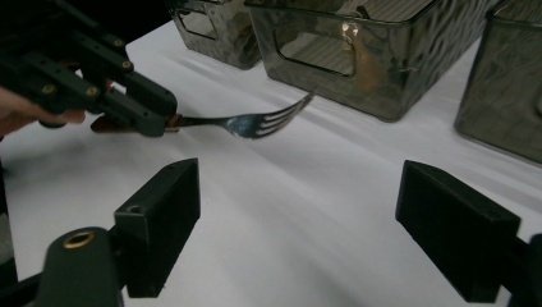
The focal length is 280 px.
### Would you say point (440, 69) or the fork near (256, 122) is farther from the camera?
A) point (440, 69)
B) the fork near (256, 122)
A) point (440, 69)

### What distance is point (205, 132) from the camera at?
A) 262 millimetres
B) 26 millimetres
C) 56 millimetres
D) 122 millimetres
A) 262 millimetres

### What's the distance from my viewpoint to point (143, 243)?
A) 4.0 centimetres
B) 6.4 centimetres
B) 6.4 centimetres

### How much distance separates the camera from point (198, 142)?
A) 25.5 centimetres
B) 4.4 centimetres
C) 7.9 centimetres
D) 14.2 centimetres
A) 25.5 centimetres

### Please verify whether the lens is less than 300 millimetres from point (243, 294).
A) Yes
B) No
A) Yes

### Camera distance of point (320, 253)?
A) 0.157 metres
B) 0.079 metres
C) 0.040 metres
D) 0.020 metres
A) 0.157 metres

